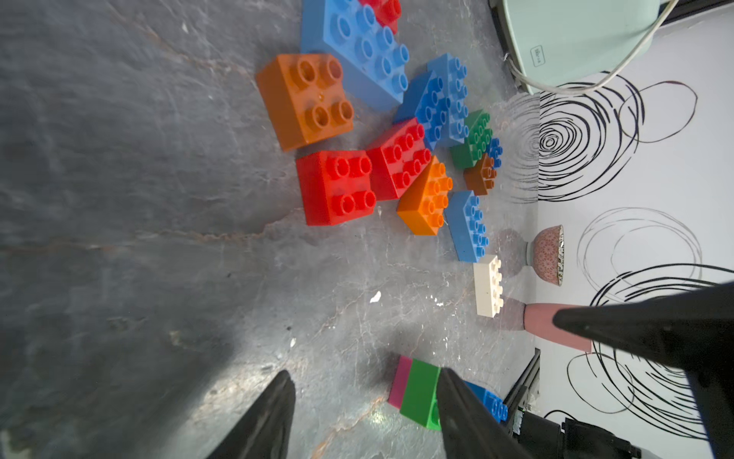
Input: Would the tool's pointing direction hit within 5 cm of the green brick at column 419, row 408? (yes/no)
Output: no
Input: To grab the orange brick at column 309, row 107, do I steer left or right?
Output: left
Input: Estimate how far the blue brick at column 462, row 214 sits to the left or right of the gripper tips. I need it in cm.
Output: 9.3 cm to the right
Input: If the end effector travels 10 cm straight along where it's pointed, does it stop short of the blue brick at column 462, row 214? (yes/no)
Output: yes
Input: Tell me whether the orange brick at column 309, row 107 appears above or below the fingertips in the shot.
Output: above
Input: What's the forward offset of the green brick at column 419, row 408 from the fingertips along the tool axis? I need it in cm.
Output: approximately 3.5 cm
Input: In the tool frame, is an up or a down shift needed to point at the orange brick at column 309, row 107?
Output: up
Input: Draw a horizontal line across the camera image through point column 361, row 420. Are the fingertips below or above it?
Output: above
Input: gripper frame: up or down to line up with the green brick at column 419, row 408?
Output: down
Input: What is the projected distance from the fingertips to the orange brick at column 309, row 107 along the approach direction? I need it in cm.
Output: approximately 5.6 cm
